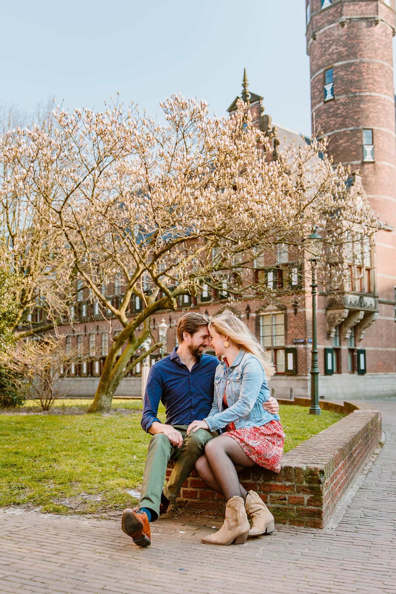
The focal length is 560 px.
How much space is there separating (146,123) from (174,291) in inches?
153

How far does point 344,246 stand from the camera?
22157 millimetres

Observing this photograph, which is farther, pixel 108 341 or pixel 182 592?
pixel 108 341

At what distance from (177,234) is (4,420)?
551 cm

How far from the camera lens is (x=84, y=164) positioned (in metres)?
12.3

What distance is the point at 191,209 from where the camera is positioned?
1259 centimetres

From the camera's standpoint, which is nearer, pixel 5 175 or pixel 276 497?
pixel 276 497

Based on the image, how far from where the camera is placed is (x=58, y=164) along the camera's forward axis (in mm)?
14057

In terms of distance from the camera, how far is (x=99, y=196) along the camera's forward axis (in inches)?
537

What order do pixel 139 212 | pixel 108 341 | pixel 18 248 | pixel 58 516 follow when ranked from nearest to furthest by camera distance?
pixel 58 516, pixel 139 212, pixel 18 248, pixel 108 341

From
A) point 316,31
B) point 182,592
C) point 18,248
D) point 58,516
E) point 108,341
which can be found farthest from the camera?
point 108,341

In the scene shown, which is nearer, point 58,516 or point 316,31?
point 58,516

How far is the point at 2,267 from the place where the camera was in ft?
53.3

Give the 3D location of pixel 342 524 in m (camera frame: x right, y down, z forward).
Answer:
(1.15, 1.82, 4.47)

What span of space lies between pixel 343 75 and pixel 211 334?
2624 cm

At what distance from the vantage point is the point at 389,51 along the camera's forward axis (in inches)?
1086

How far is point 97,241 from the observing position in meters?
15.0

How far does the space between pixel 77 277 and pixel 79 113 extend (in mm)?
5588

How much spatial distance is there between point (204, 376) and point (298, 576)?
5.68 ft

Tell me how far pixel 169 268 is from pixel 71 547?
31.2 ft

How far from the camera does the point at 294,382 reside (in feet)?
75.9

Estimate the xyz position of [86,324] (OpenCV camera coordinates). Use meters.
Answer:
(-7.37, 1.81, 37.20)

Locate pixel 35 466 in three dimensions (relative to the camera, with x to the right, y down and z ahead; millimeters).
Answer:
(-1870, 1955, 6458)
